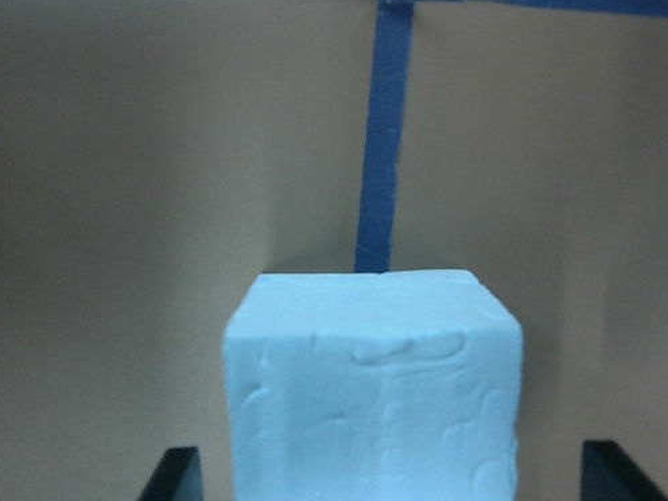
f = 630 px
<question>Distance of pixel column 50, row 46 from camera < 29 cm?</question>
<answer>Yep.</answer>
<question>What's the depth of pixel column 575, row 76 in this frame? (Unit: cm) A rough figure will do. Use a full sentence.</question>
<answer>From the viewpoint of this photo, pixel column 575, row 76 is 17 cm away.</answer>
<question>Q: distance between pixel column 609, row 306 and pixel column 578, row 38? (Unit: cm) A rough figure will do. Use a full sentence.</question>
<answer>Measured point to point, pixel column 609, row 306 and pixel column 578, row 38 are 8 cm apart.</answer>
